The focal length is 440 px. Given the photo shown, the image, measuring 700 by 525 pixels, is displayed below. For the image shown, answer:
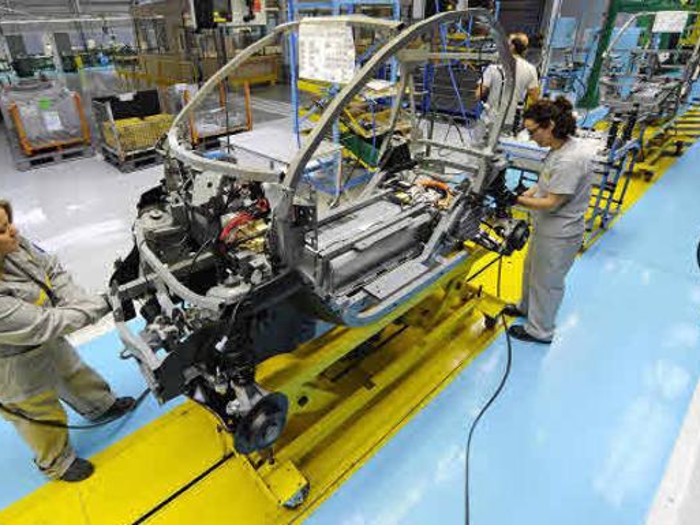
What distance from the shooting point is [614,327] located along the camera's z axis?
12.9 feet

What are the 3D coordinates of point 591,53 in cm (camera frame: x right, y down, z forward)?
(595, -516, 1109)

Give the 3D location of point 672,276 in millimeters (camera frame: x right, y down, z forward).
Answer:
(3288, 140, 4630)

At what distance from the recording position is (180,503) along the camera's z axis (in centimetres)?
241

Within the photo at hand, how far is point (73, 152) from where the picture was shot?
8033 millimetres

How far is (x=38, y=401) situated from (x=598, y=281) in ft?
15.7

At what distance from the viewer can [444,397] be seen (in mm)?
3174

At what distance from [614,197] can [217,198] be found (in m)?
6.12

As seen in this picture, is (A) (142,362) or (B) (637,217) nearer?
(A) (142,362)

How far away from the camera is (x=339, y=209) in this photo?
10.0 ft

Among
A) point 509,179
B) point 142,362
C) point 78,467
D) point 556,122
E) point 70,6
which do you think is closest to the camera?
point 142,362

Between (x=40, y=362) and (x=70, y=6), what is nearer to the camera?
(x=40, y=362)

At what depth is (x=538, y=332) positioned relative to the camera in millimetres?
3657

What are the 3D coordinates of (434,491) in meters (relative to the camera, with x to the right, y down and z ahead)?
(0.49, 1.34, 2.59)

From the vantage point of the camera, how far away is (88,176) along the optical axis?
24.0 ft

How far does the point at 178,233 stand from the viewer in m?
2.45

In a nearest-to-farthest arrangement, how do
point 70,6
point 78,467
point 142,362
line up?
point 142,362 < point 78,467 < point 70,6

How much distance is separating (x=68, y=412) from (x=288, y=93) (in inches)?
552

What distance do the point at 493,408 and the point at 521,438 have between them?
0.26 metres

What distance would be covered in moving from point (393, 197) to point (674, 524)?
2.56 metres

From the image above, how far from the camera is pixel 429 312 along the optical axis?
3.53 m

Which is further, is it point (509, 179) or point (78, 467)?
point (509, 179)

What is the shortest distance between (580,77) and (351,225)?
11.6 m
